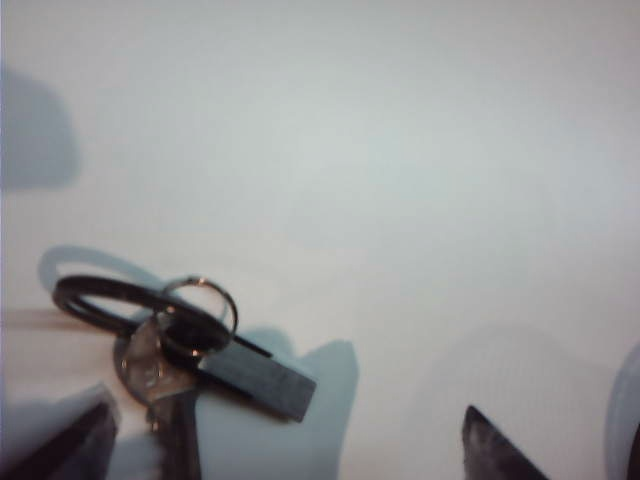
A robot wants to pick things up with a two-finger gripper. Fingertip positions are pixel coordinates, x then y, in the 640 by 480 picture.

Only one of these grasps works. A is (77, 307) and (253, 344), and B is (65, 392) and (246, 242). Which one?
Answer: B

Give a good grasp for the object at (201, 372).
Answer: [[140, 433], [206, 240]]

